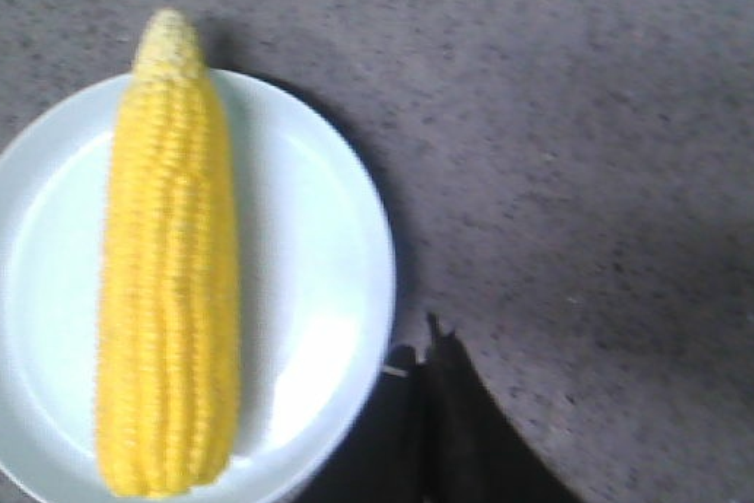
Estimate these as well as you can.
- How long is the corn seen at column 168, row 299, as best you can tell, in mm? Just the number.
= 179
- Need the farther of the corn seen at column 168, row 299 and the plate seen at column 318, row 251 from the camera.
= plate
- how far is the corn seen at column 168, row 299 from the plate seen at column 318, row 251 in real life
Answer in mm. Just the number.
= 64
